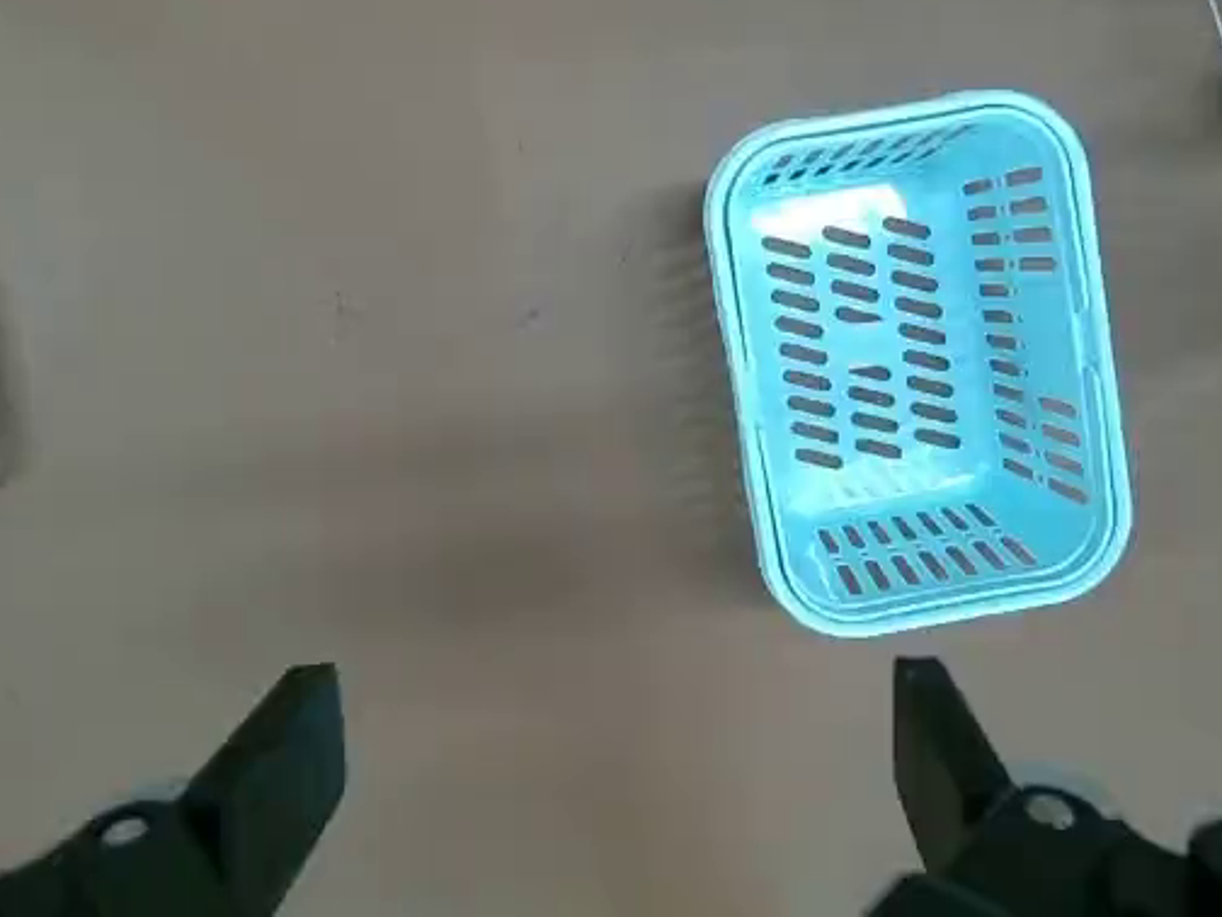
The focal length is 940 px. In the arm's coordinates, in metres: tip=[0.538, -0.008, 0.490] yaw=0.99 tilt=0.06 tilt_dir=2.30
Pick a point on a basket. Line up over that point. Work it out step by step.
Basket: pixel (723, 311)
Spot straight below the gripper: (656, 379)
Offset right in the picture ≈ 0.037 m
Offset up in the picture ≈ 0.049 m
Picture right, in the arm's axes = (cos(yaw), sin(yaw)) = (cos(0.99), sin(0.99)) = (0.549, 0.836)
Picture up, in the arm's axes = (-sin(yaw), cos(yaw)) = (-0.836, 0.549)
Move = offset right * picture right + offset up * picture up = 0.037 * (0.549, 0.836) + 0.049 * (-0.836, 0.549) = (-0.021, 0.058) m
Target = tip + move = (0.538, -0.008) + (-0.021, 0.058) = (0.517, 0.050) m
Length of the move = sqrt((-0.021)^2 + 0.058^2) = 0.062 m
Lined up already (within 0.02 m)? 0.062 >= 0.02, so no
